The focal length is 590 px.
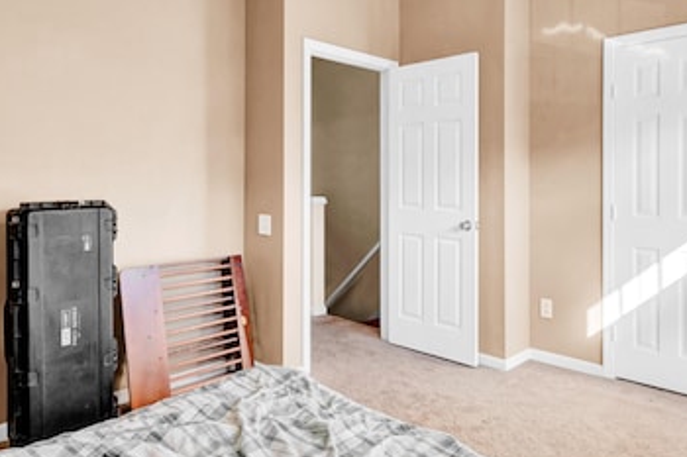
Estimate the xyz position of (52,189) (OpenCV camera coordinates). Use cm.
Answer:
(-145, -21, 310)

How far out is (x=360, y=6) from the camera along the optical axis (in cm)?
402

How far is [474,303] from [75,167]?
2568mm

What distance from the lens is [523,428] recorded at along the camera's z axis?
10.0 ft

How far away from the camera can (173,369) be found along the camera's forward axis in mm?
3500

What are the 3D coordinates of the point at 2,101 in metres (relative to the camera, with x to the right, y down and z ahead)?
(-1.59, -0.61, 2.91)

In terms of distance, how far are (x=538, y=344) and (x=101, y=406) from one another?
109 inches

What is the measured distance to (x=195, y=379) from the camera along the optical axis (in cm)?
354

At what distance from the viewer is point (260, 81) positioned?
3721 millimetres

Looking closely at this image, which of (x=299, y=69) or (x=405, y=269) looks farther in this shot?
(x=405, y=269)

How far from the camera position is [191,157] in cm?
361

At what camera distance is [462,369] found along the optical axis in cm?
398

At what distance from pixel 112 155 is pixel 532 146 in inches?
106

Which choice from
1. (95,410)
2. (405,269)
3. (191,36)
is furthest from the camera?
(405,269)

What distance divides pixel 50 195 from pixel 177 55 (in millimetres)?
1063

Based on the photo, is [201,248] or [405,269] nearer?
[201,248]

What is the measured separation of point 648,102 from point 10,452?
352 centimetres

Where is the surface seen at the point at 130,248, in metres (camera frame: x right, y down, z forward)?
(-1.16, 0.10, 3.39)

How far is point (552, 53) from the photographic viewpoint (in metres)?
3.86

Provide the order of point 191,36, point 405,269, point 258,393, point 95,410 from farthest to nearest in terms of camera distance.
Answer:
point 405,269, point 191,36, point 95,410, point 258,393

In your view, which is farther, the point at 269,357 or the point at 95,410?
the point at 269,357

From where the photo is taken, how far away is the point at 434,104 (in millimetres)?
4147

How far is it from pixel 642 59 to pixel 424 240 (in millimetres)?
1889
